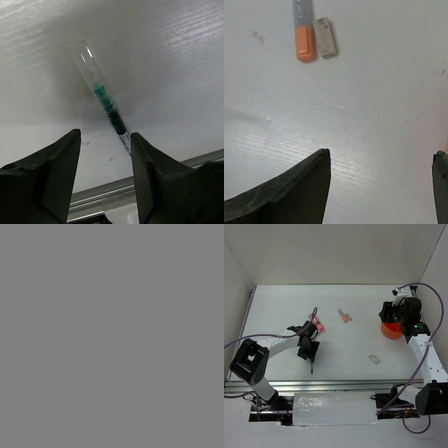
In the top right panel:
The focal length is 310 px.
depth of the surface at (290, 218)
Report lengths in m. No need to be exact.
0.10 m.

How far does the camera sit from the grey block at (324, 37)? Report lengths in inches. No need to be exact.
17 in.

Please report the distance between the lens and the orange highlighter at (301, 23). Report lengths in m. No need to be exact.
0.43 m.

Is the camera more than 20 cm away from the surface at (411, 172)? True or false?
True.

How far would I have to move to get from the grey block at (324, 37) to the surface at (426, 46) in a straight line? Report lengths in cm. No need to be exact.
14 cm.

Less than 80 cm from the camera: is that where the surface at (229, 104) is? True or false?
True.

